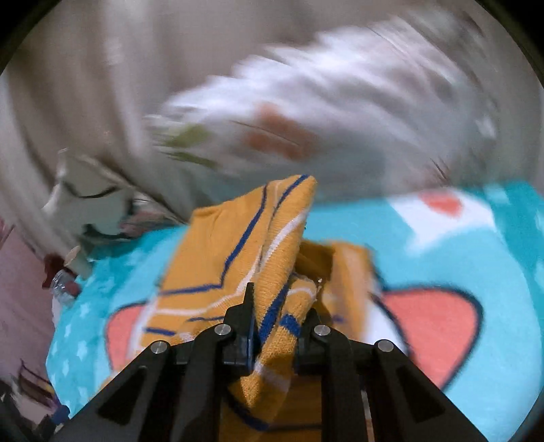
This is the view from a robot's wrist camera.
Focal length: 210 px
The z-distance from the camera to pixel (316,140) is 216 millimeters.
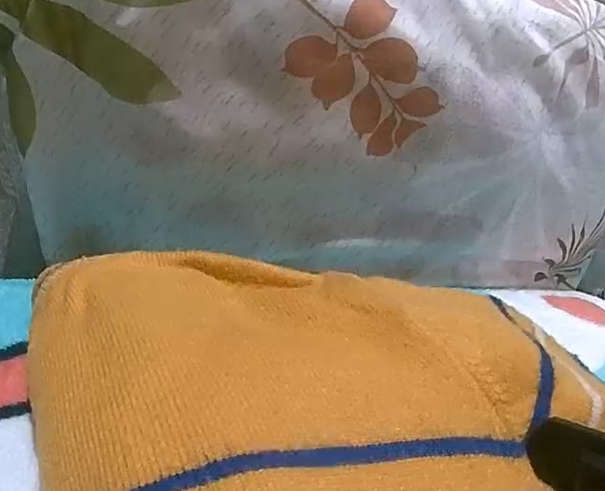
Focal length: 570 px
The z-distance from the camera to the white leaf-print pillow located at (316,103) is 266 millimeters.
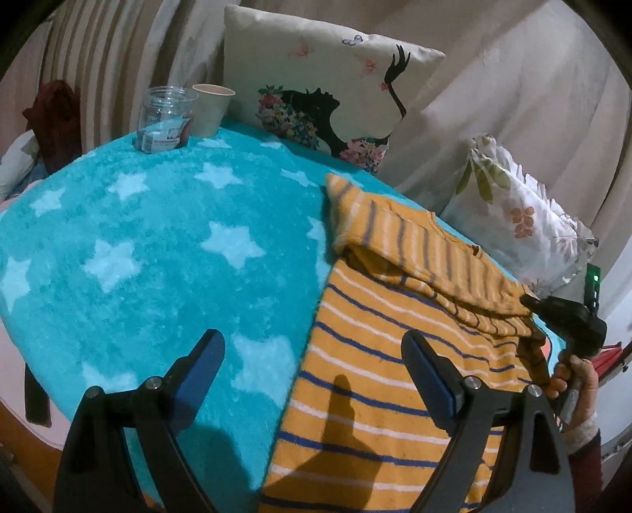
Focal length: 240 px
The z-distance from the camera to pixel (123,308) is 126 millimeters.
